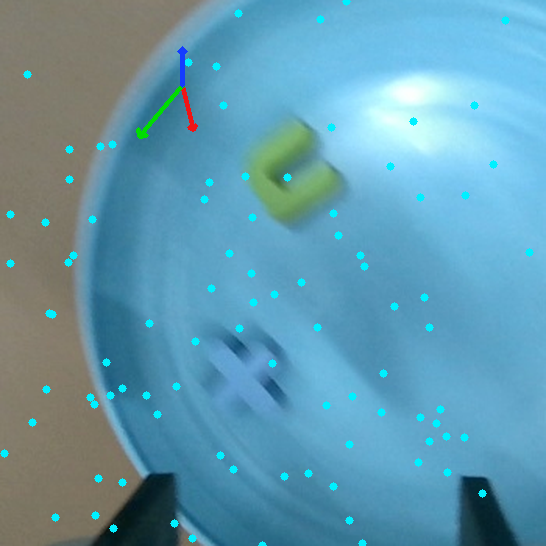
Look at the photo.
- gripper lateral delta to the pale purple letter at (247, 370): left by 2.4 centimetres
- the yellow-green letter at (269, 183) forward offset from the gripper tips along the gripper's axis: 2.1 centimetres
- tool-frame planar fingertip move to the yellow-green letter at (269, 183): left by 1.5 centimetres, up by 9.3 centimetres
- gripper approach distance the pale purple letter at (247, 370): 3.5 centimetres
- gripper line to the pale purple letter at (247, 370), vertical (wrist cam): up by 3.4 centimetres
